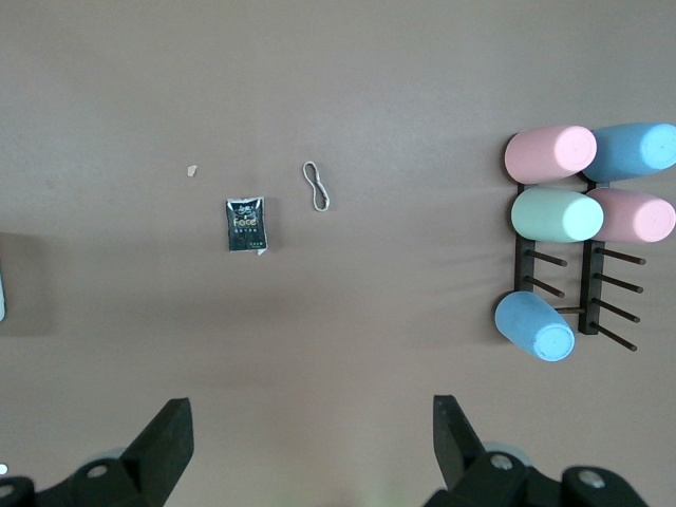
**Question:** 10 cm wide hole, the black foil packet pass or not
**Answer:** yes

